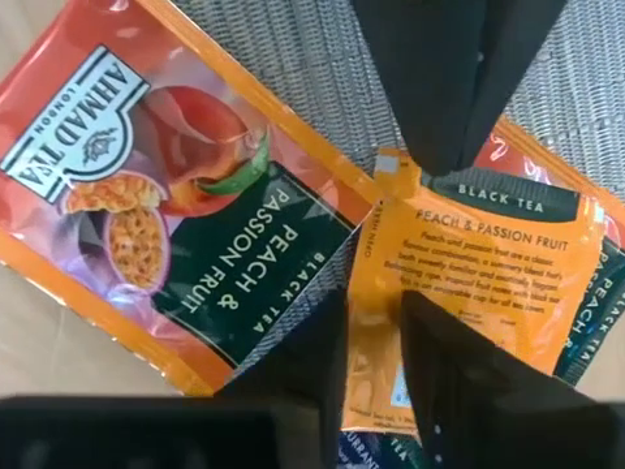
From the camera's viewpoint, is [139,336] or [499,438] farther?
[139,336]

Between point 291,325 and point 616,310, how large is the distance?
0.094 m

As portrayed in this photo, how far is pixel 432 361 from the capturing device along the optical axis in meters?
0.084

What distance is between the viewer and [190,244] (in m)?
0.098

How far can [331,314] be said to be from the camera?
8.4 centimetres

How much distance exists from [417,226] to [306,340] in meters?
0.044

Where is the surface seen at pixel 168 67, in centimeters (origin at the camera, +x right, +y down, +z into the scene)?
(-3.1, -3.6, 9.2)

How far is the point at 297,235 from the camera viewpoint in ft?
0.331

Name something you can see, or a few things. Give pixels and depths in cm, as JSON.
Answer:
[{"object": "orange-red peach tea sachet", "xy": [482, 275], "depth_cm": 10.5}]

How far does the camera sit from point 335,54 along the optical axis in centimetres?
9.5

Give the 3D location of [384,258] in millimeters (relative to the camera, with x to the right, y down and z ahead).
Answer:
(17, 6, 102)

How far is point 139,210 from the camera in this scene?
0.312ft

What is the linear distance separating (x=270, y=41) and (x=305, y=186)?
3.3 centimetres

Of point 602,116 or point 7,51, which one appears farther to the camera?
point 602,116

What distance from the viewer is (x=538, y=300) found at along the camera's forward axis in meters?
0.108

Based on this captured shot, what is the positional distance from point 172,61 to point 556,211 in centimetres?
9.9

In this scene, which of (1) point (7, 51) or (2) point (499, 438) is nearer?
(2) point (499, 438)

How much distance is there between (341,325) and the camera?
8.3 cm
